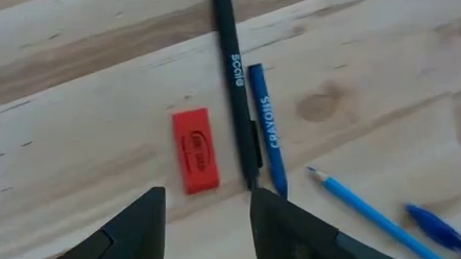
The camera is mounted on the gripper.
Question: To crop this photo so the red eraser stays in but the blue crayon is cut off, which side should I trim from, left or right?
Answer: Right

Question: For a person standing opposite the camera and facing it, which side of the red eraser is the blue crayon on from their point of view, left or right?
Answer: Left

